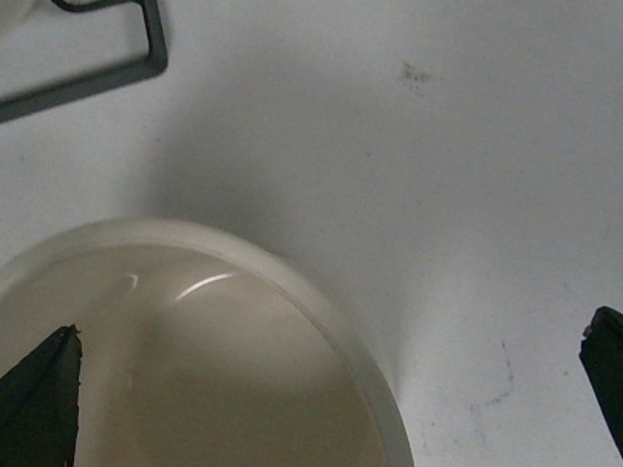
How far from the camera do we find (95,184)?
0.662 ft

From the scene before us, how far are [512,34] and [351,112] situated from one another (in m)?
0.053

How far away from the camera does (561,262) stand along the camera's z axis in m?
0.183

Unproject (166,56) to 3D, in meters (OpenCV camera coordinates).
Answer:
(-0.049, -0.059, 0.200)

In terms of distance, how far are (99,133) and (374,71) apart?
9.4cm

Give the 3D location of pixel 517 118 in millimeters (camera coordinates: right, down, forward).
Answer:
(61, -34, 186)

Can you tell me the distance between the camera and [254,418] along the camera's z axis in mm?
191

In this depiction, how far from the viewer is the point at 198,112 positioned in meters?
0.199

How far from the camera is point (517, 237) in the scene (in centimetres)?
18.4

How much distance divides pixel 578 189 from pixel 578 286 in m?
0.028

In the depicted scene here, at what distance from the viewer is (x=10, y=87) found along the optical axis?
0.203 m

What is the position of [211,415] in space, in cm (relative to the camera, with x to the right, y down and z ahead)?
(-3.1, 5.6, 19.3)

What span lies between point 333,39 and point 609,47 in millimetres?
81

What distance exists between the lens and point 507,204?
0.185 m

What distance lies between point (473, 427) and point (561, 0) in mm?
128

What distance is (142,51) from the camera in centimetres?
19.8

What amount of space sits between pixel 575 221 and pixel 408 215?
4.7 cm

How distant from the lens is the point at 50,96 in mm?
201
